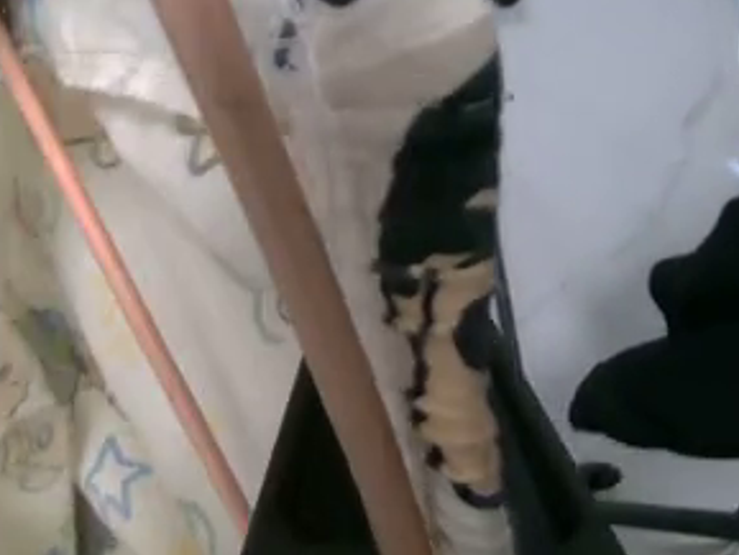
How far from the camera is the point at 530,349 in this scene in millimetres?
1199

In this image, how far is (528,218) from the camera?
4.062ft

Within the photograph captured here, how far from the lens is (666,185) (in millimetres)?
1343

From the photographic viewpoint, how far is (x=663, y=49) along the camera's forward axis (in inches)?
54.60

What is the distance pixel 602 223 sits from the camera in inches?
50.58

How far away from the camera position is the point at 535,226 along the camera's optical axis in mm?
1240

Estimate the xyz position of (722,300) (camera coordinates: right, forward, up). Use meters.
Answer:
(0.316, 0.762, -0.021)

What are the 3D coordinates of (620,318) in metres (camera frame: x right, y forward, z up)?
(0.374, 1.266, -0.062)

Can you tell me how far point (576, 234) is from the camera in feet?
4.149

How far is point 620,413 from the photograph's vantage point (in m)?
0.777

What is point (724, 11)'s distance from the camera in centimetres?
144.8
